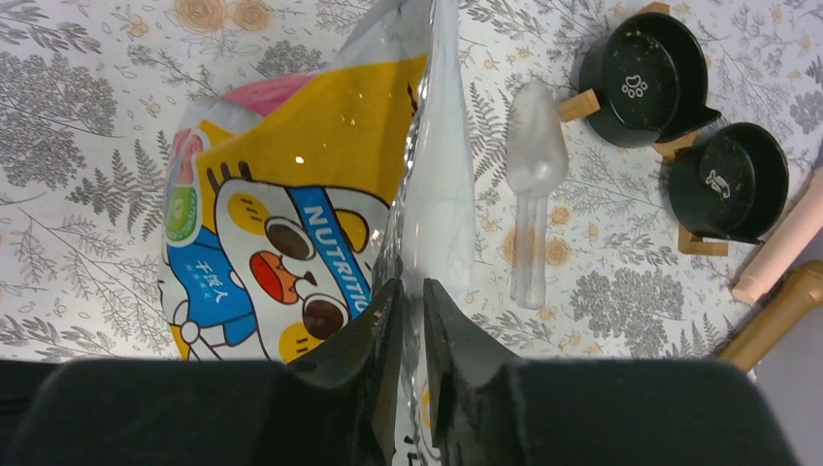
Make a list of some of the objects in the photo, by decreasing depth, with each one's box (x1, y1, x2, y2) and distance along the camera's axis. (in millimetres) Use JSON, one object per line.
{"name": "pink cylindrical stick", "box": [732, 168, 823, 304], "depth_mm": 503}
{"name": "clear plastic spoon", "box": [507, 82, 569, 309], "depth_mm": 416}
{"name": "brown wooden handle", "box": [558, 89, 601, 122], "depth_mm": 401}

